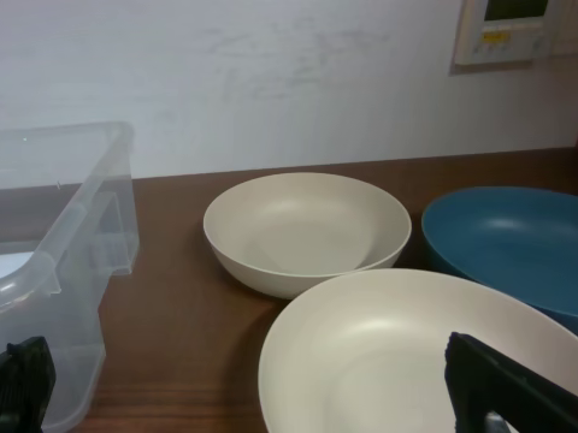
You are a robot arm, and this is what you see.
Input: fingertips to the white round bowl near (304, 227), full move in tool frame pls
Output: In the gripper's own frame, the offset from the fingertips to the white round bowl near (304, 227) is 7.3 centimetres right, 13.2 centimetres down and 33.9 centimetres forward.
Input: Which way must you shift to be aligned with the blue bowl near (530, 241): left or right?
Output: Right!
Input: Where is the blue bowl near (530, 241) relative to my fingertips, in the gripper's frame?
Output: The hand-frame displacement from the fingertips to the blue bowl near (530, 241) is 30.1 centimetres right, 12.1 centimetres down and 28.6 centimetres forward.
